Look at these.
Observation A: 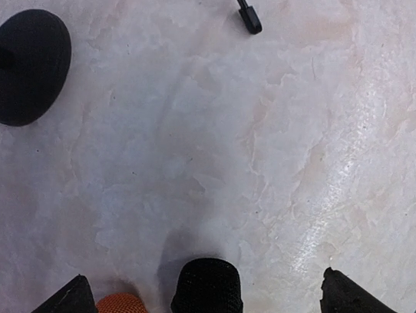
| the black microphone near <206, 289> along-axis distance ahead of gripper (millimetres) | 44 |
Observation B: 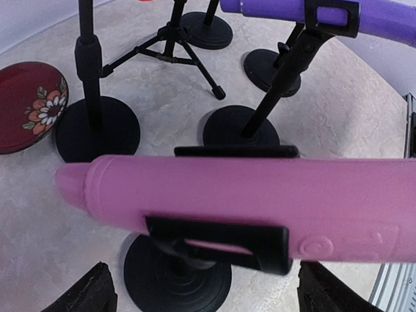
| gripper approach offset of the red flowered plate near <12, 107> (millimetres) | 223 |
